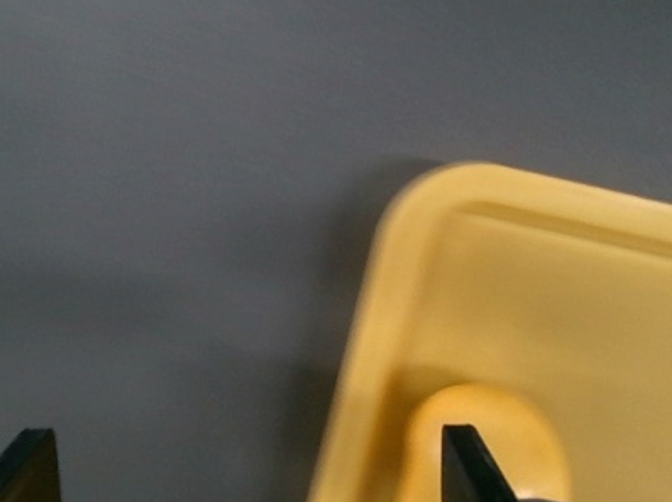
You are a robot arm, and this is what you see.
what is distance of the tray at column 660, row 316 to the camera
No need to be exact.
29 cm
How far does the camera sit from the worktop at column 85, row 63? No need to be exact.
26 cm
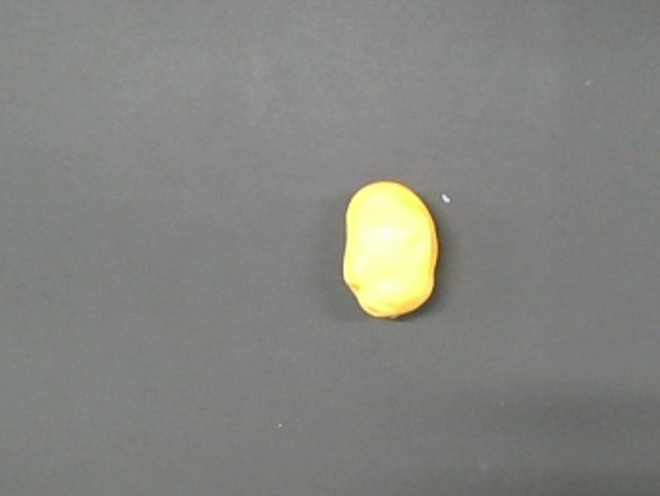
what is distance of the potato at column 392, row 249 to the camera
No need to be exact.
50 cm
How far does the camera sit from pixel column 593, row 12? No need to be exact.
52 cm
